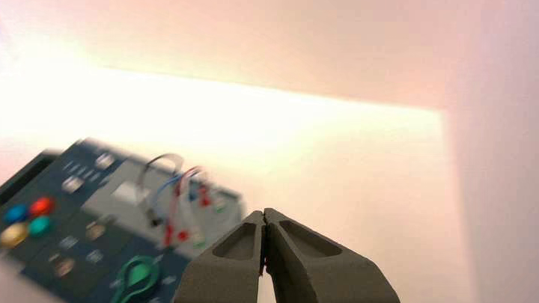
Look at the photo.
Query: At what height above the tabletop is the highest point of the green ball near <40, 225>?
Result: 9.0 cm
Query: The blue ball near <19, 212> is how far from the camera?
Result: 43.9 cm
